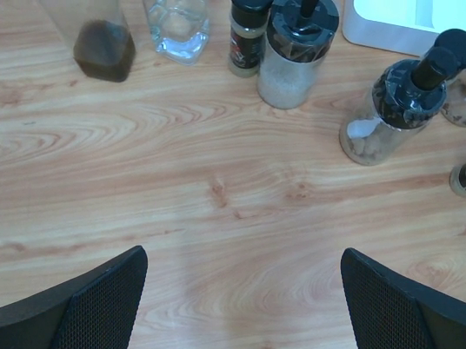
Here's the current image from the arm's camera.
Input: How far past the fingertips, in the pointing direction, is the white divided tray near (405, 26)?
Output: about 32.3 centimetres
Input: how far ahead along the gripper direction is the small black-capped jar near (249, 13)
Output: about 25.2 centimetres
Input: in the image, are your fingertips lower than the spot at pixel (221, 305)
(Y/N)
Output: N
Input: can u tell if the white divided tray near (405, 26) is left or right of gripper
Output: right
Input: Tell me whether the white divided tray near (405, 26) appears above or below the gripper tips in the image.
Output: above
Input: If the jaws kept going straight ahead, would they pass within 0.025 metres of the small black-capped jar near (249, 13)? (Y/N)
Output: Y
